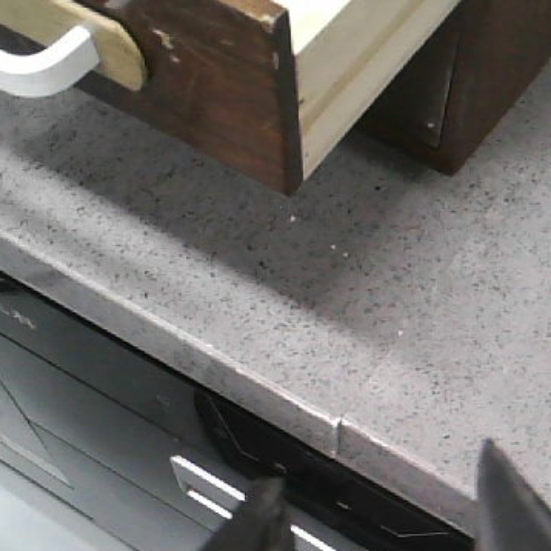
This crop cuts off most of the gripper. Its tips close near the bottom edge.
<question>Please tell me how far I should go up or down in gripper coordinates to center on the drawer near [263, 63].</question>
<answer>up 2.5 inches</answer>
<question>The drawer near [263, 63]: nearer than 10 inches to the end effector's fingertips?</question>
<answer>yes</answer>
